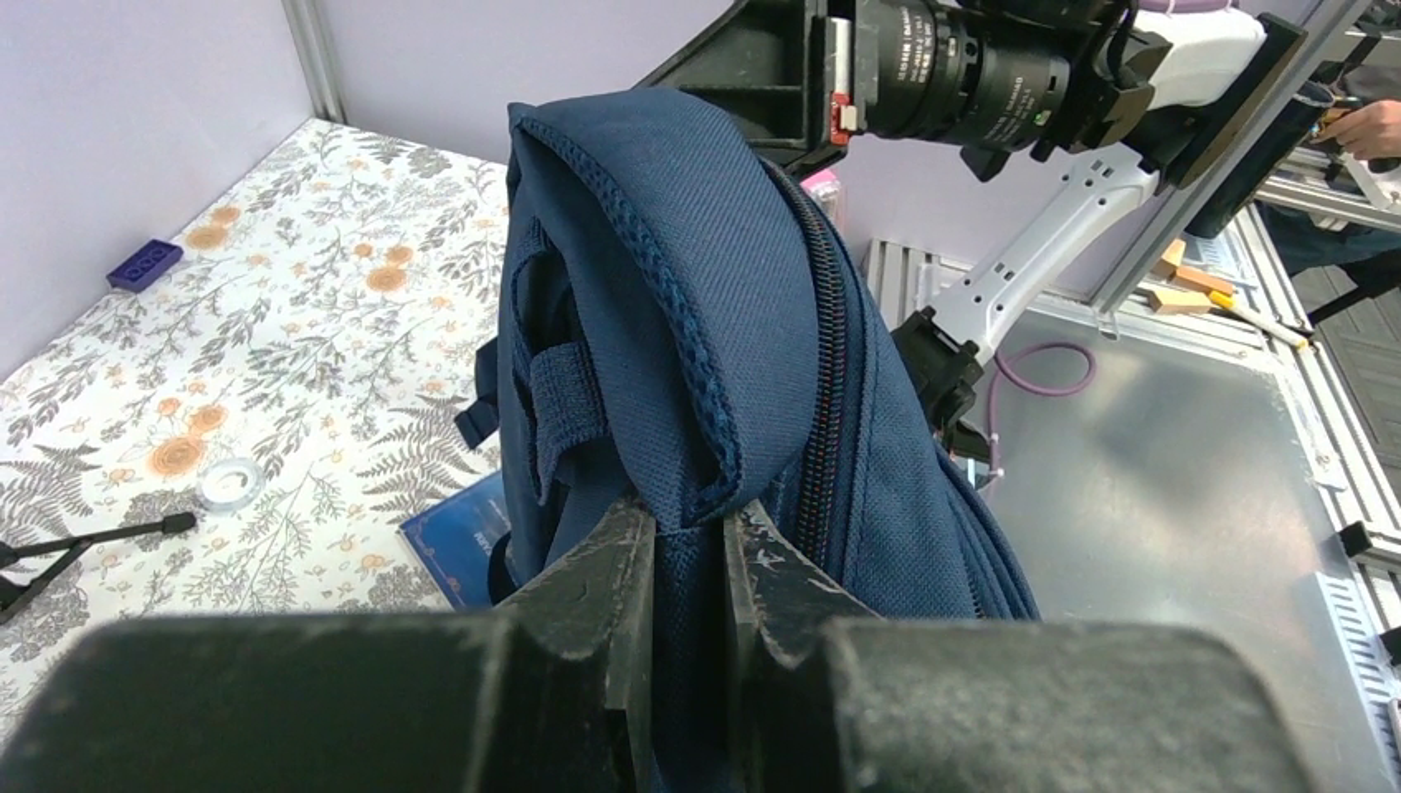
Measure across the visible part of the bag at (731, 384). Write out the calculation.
Actual span ≈ 9.8 cm
Edges: (509, 506), (874, 306)
Apparent span = sqrt((874 - 509)^2 + (506 - 306)^2) = 416 px
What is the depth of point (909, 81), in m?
0.296
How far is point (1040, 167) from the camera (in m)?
0.798
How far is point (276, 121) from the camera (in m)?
0.864
